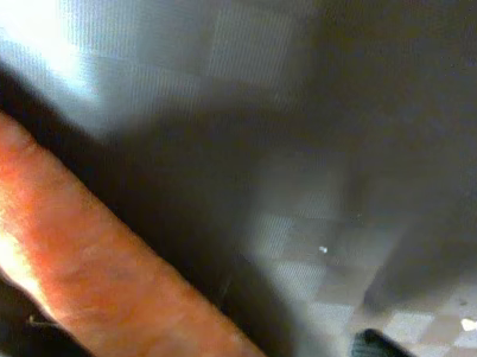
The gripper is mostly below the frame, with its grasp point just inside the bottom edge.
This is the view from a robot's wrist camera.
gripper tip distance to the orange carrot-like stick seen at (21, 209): 0.058 meters
